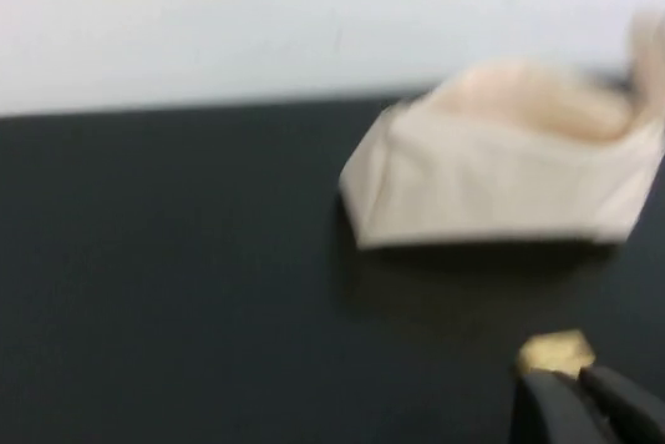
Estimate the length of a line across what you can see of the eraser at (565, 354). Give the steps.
Real span ≈ 4.7 cm
Opposite edges: (518, 354), (594, 354)
Apparent span = 594 − 518 = 76 px
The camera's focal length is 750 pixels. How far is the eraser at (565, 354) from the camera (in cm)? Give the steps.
Distance = focal length × real span / apparent span = 750 × 4.7 / 76 = 46.4 cm
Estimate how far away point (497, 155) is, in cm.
45.2
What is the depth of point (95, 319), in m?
0.442
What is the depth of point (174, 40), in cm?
54.8
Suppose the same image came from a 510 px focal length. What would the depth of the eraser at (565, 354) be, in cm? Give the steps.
Distance = focal length × real span / apparent span = 510 × 4.7 / 76 = 31.5 cm
